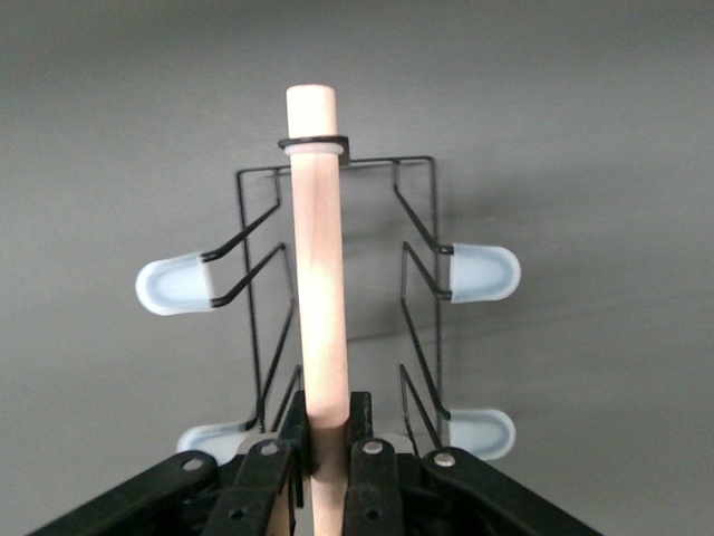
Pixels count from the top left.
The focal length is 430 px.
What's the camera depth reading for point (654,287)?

About 33.0 centimetres

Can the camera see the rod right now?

Yes

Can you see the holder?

Yes

